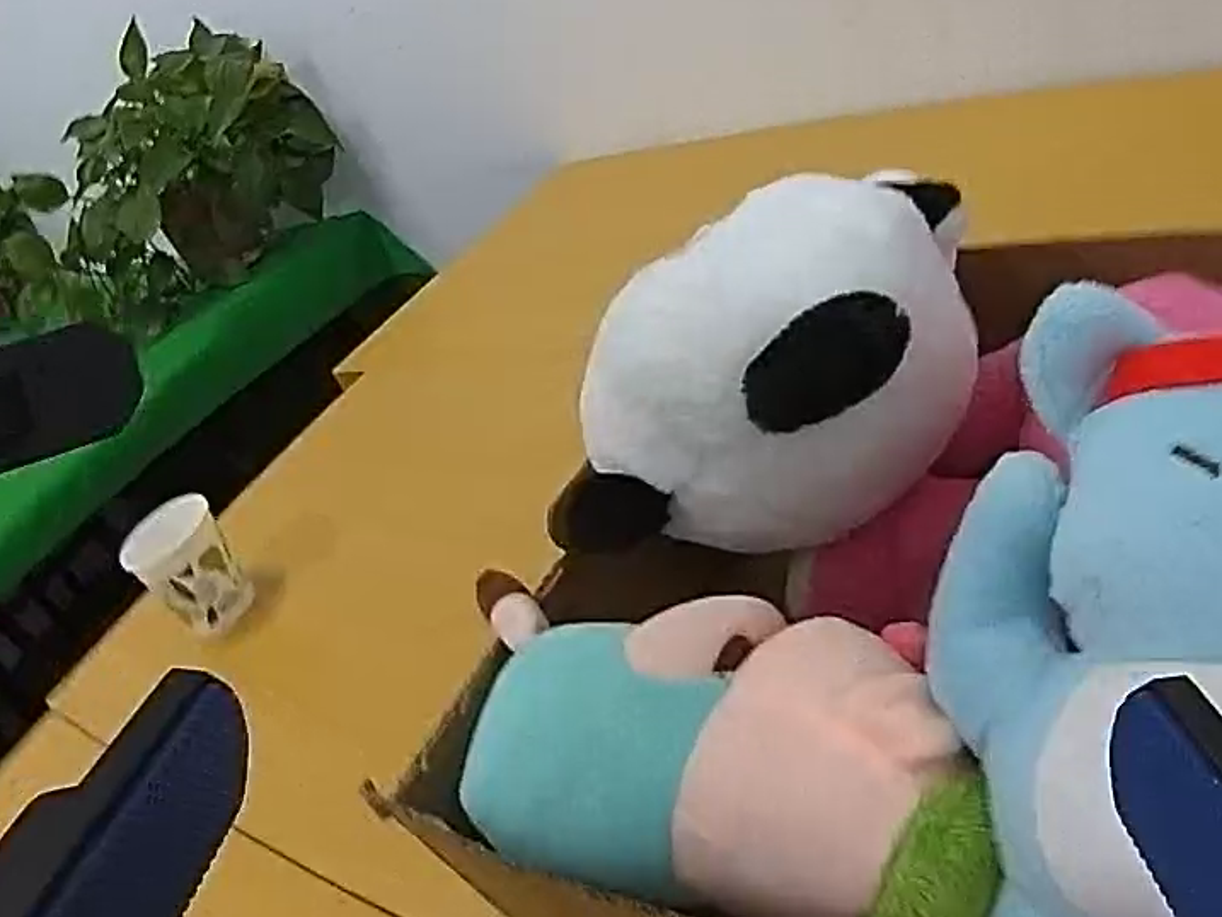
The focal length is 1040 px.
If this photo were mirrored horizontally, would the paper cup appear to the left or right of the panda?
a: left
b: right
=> b
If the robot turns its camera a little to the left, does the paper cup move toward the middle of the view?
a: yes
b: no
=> a
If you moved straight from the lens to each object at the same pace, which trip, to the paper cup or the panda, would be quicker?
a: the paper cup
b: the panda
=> b
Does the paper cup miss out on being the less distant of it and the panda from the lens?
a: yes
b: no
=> a
